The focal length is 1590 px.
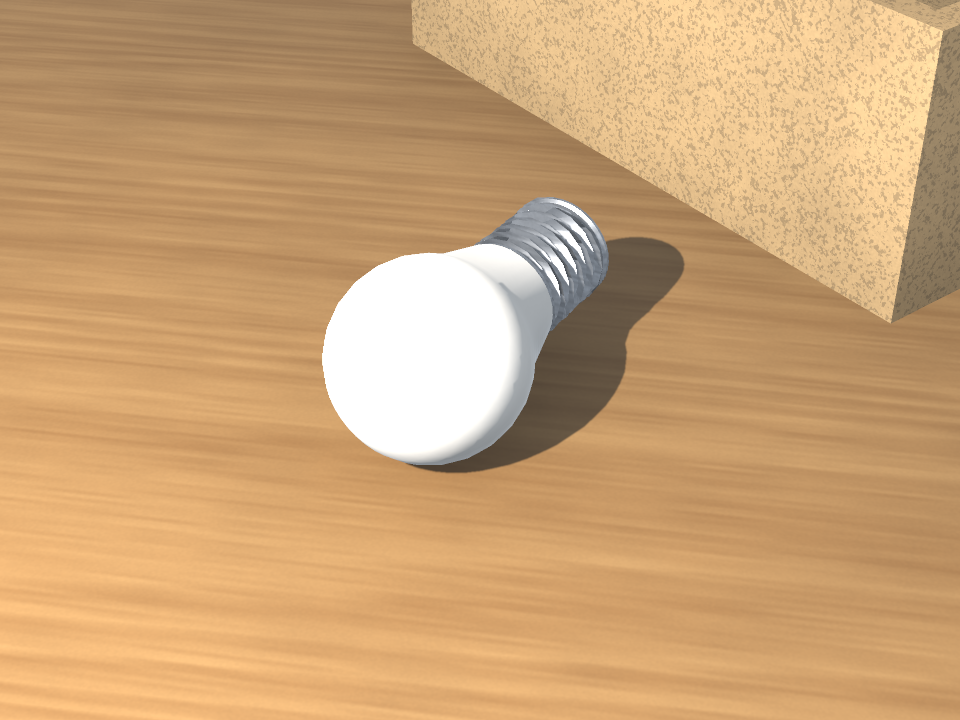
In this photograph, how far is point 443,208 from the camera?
1.393 feet

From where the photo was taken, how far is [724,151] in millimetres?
406

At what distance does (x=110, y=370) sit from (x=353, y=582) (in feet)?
0.30

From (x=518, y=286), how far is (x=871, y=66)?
98 millimetres

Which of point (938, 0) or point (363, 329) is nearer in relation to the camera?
point (363, 329)

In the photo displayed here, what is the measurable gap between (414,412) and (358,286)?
0.098 ft

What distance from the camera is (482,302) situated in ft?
1.03

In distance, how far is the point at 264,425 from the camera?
1.143 feet

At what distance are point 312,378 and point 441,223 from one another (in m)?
0.07

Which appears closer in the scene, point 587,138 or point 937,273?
point 937,273

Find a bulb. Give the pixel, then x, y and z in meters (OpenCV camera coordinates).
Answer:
[458,334], at (-0.004, -0.005, 0.310)

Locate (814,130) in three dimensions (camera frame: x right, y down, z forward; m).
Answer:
(0.080, -0.055, 0.377)

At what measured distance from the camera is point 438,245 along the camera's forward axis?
409 millimetres

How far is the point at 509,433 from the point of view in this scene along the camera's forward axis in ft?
1.13

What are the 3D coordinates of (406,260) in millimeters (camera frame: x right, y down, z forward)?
(-15, -20, 322)

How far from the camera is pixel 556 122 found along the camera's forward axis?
1.513 ft

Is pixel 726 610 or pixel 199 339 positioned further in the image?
pixel 199 339

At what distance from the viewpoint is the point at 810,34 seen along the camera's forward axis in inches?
14.45
